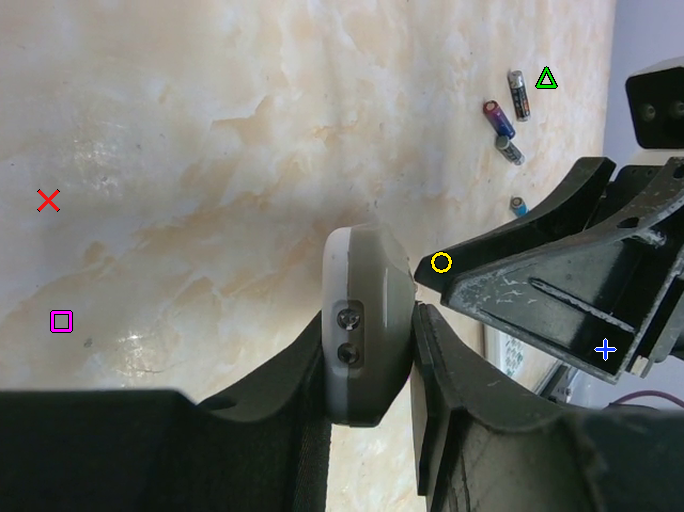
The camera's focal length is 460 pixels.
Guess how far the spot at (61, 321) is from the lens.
13.2 cm
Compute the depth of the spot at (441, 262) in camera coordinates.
21.7 cm
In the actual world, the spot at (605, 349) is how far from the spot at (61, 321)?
19.9 cm
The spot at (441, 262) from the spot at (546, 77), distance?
29.7 cm
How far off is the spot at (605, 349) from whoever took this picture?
18.8 cm
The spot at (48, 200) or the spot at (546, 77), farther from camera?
the spot at (546, 77)
